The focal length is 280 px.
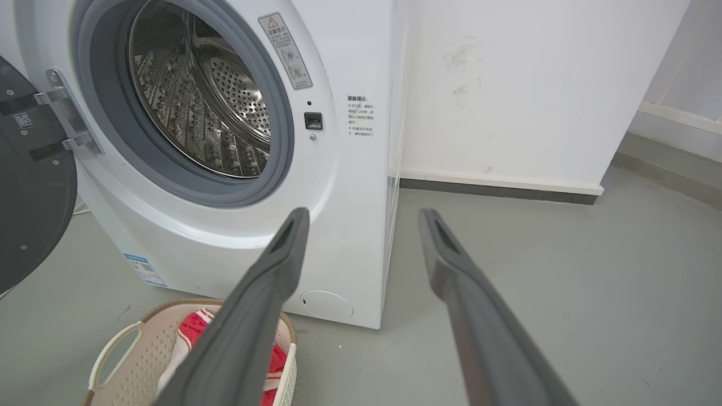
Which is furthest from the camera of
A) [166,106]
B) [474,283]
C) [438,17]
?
[438,17]

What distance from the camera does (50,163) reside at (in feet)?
1.365

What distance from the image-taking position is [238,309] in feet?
0.224

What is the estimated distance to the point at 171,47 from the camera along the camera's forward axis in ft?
2.158

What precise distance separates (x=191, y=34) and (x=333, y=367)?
2.883ft

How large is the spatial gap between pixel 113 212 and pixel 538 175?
46.54 inches

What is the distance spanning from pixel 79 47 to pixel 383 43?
1.396 feet

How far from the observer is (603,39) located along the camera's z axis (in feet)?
2.252

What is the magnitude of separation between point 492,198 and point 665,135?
0.876 meters

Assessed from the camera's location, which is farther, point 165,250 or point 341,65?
point 165,250

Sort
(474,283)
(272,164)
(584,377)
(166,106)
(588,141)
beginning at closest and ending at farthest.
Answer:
(474,283)
(272,164)
(584,377)
(166,106)
(588,141)

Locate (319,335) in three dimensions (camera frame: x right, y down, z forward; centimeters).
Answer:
(-8.8, 30.9, 62.1)

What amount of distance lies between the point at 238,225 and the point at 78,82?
32.1 centimetres

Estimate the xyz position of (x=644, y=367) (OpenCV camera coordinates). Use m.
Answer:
(0.594, 0.353, 0.530)

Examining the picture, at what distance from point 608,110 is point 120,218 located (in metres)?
1.268

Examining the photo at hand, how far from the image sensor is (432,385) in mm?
532

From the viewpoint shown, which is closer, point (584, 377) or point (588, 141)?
point (584, 377)

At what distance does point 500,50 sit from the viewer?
759 millimetres

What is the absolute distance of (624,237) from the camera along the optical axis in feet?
2.713

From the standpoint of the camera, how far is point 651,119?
112.8 cm

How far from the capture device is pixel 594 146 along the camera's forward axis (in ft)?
2.762

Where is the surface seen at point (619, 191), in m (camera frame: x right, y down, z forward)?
(0.995, -0.027, 1.016)
